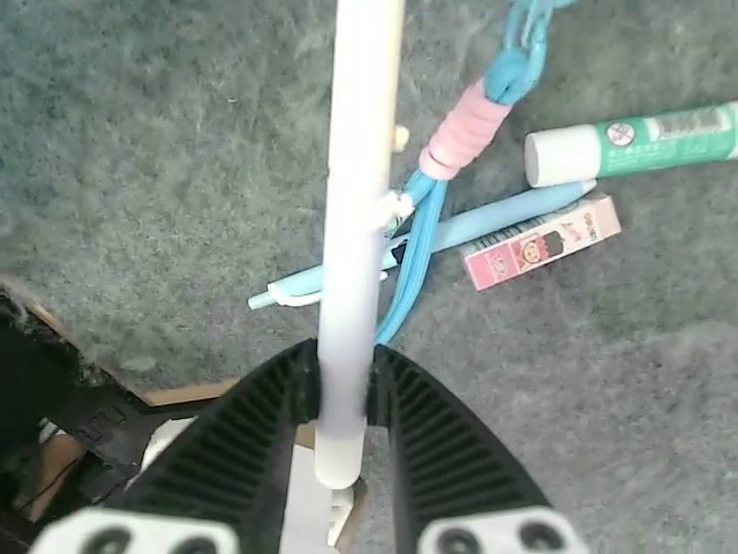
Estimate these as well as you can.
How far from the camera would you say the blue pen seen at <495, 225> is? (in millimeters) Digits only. 203
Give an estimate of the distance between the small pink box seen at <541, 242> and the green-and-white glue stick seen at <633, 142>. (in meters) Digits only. 0.047
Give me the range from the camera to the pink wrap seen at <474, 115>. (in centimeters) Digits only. 15.3
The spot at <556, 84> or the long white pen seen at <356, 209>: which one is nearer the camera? long white pen seen at <356, 209>
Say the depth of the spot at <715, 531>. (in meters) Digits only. 0.282
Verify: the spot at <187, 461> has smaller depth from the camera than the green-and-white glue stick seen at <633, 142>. yes
